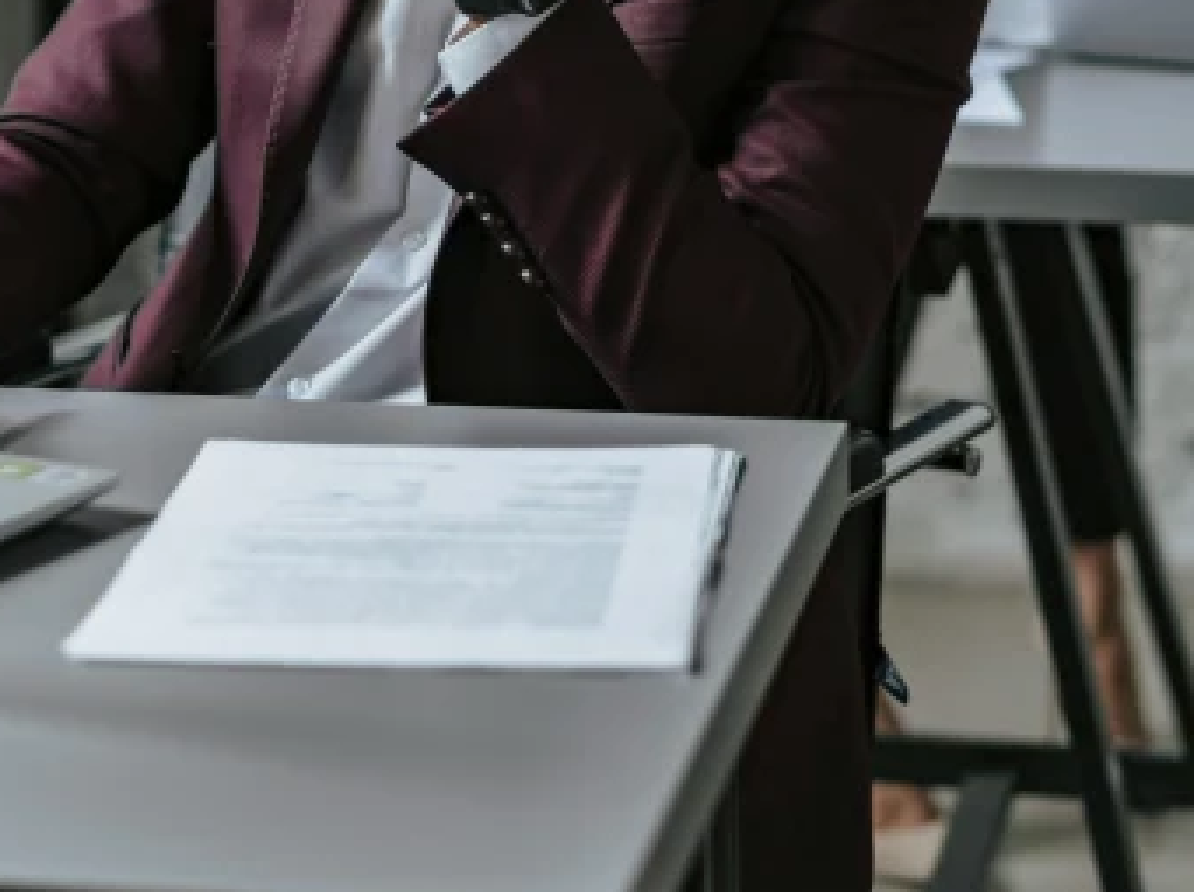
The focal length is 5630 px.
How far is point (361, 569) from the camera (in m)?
2.33
